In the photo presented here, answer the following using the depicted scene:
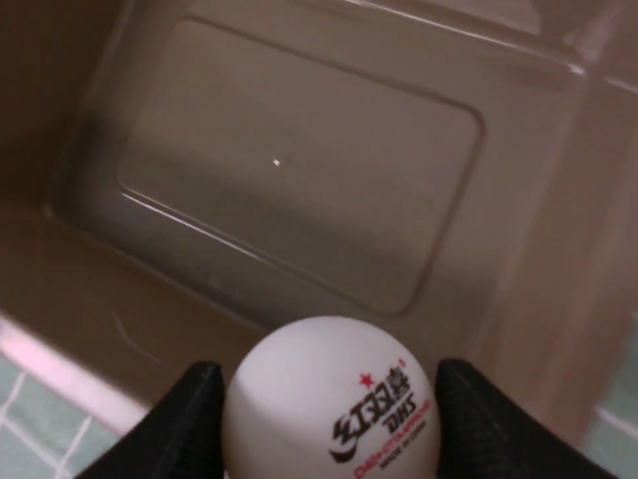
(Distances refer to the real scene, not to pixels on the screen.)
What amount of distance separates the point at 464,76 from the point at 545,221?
0.254 feet

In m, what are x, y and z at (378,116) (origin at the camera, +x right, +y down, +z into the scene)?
(0.029, -0.060, 0.294)

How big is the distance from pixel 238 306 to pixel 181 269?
39mm

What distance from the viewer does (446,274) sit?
0.904 ft

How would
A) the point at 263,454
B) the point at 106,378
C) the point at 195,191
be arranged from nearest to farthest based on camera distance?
the point at 263,454, the point at 106,378, the point at 195,191

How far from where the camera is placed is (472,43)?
0.932 feet

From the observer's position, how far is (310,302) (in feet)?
0.968

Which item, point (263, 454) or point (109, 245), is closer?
point (263, 454)

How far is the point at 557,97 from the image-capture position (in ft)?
0.884

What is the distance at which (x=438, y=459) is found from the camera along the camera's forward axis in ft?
0.348

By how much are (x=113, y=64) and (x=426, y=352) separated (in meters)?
0.238

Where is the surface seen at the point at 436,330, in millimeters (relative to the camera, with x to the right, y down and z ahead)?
(53, 41, 274)

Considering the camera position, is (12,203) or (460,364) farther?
(12,203)

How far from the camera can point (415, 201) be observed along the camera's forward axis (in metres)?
0.285

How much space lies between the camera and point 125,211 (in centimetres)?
33.4

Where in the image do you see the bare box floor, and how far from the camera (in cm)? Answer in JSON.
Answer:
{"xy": [296, 165], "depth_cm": 30.5}

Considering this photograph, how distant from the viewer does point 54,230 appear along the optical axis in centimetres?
33.1

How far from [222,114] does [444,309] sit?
0.154 m
